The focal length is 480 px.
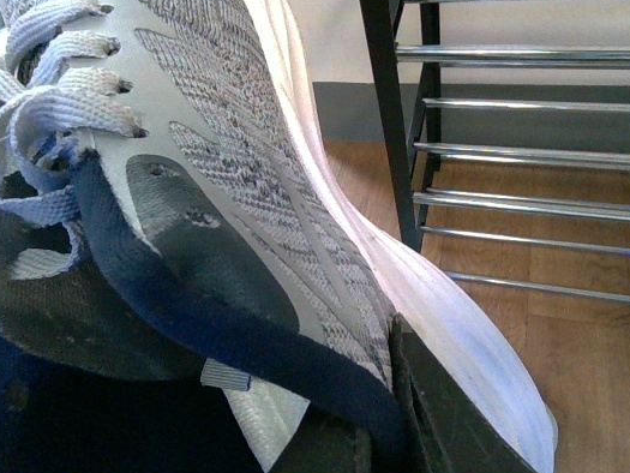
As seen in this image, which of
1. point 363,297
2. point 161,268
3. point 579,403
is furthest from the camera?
point 579,403

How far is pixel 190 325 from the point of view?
68 millimetres

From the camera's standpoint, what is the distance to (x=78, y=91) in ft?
0.27

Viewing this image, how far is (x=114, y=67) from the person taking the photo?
9.5cm

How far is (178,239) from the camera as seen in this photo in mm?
72

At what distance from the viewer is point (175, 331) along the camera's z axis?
0.225 ft

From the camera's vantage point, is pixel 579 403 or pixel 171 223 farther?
pixel 579 403

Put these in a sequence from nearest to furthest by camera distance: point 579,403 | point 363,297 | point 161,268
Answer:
1. point 161,268
2. point 363,297
3. point 579,403

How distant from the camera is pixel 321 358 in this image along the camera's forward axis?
0.07m

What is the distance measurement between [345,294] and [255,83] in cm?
6.9

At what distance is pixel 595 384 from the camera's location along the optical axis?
1.739 feet

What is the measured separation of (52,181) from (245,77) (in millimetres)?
59

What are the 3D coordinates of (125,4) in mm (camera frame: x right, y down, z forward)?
(-45, -55, 114)

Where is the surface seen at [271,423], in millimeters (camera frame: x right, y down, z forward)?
(-8, 34, 87)

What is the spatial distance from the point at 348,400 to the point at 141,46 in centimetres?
8.6

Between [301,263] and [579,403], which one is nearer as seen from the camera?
[301,263]

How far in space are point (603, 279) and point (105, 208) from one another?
2.115 ft

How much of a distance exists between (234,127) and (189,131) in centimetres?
1.3

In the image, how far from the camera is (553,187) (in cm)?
66.0

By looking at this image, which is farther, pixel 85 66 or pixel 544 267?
pixel 544 267

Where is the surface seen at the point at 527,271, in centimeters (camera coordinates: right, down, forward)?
(27.5, 4.6, 61.1)

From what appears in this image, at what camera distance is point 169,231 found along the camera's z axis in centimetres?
7.3

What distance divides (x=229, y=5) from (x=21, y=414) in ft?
0.38
